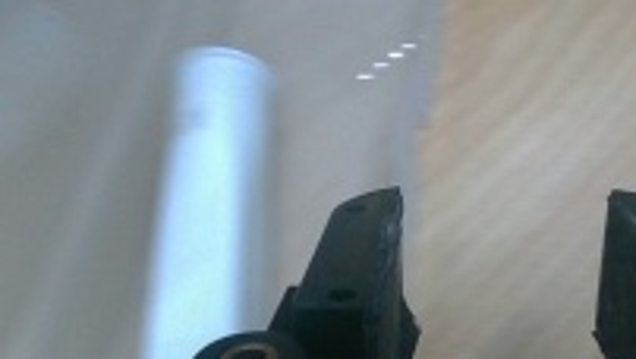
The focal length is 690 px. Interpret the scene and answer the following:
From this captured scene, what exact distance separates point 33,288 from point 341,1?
0.12 metres

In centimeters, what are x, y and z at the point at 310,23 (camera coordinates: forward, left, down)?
(21.9, 0.1, -4.8)

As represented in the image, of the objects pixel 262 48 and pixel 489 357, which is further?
pixel 262 48

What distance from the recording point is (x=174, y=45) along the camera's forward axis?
0.752 feet

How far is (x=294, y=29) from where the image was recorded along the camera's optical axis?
8.62 inches

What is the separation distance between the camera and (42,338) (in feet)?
0.58

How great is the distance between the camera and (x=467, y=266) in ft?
0.51

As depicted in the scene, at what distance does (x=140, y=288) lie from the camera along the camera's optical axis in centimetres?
17.7

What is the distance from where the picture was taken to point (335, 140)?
7.40 inches

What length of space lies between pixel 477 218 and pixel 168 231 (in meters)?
0.07

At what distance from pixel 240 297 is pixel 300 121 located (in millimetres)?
57

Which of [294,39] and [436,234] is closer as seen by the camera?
[436,234]

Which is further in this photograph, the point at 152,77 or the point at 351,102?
the point at 152,77

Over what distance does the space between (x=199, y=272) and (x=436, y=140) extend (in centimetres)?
6.8

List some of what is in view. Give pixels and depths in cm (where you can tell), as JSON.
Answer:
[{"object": "bag", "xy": [55, 133]}, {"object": "white tube", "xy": [209, 212], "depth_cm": 16.9}]

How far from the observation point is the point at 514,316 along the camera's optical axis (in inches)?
5.64

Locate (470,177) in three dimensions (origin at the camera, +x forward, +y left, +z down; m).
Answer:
(0.168, -0.038, 0.000)

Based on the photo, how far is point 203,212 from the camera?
0.555ft
